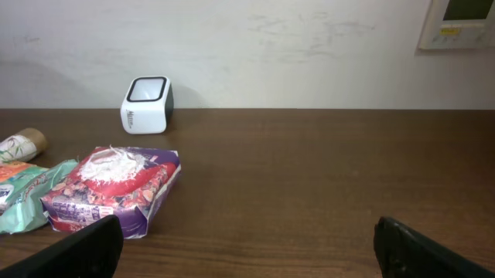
Lateral offset, tool tip to the pale green packet @ (23,217)? I need it in cm. Left: 25.3 cm
What's the along-axis gap between the gripper tips and the pale green packet @ (23,217)? I need it in cm. 14.6 cm
